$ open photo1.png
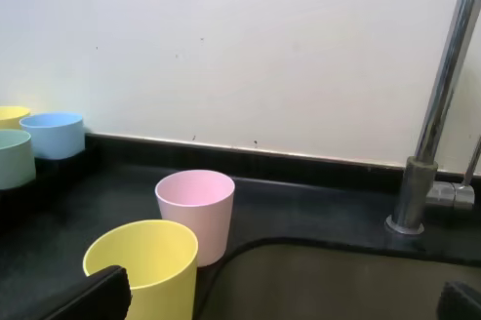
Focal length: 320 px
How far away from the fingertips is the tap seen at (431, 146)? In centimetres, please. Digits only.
34
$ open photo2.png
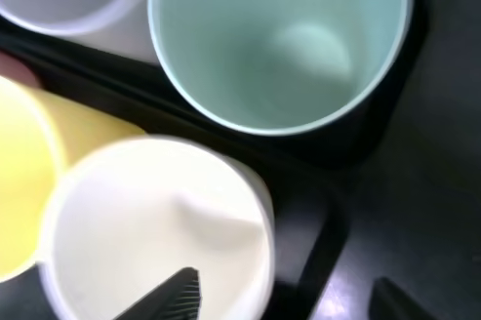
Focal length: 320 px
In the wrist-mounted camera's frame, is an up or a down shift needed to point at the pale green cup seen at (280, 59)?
up
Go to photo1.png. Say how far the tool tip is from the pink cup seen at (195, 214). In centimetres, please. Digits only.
21
